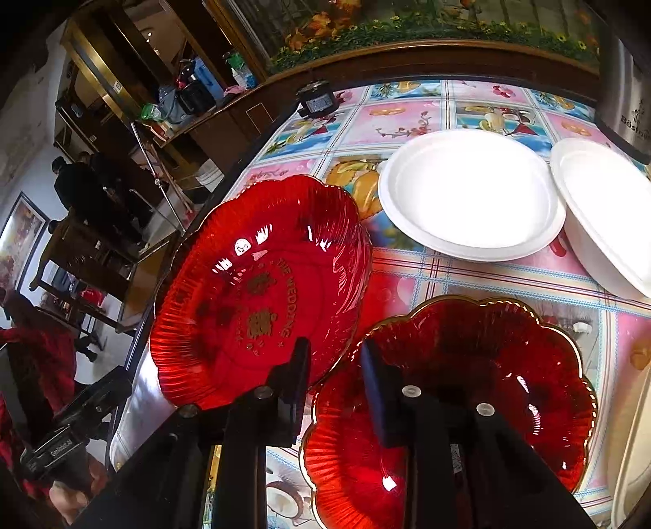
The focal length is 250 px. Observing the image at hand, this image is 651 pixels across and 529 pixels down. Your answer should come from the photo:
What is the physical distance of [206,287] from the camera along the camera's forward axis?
23.5cm

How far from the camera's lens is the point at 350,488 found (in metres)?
0.106

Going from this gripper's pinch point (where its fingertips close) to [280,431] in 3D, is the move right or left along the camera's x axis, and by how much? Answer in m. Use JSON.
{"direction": "left", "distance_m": 0.017}

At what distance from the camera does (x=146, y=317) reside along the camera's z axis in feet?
0.888

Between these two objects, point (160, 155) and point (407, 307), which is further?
point (160, 155)

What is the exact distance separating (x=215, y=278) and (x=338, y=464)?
0.669ft

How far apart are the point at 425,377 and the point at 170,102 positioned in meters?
1.825

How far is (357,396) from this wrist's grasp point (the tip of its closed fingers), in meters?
0.029

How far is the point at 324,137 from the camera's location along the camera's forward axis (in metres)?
0.314

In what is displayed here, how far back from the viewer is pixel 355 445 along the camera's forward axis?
4.81 inches

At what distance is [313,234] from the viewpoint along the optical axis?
0.212m

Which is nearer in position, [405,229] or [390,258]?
[405,229]

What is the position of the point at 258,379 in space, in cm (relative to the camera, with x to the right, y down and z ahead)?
(-5.5, 7.5, 17.4)

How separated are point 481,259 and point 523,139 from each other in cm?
22.2

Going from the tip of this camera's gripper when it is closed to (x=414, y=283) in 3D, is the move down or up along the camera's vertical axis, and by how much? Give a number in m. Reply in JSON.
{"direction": "up", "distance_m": 0.034}

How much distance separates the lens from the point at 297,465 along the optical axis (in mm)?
131

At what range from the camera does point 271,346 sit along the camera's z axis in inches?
7.24

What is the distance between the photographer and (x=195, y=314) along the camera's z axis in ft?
0.731

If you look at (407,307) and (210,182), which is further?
(210,182)

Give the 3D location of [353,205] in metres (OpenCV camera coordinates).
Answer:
(0.014, -0.048, 0.158)

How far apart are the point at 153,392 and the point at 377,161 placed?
358mm

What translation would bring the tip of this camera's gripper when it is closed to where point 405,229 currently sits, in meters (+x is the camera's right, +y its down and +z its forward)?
(0.040, -0.065, 0.007)

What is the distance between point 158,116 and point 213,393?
1.892 m

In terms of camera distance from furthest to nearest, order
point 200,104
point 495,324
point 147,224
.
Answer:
point 147,224
point 200,104
point 495,324

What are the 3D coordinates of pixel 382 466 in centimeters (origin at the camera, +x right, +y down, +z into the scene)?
(2.9, 10.8, 11.4)

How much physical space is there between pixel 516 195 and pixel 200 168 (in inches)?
83.29

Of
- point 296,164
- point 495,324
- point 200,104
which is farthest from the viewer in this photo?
point 200,104
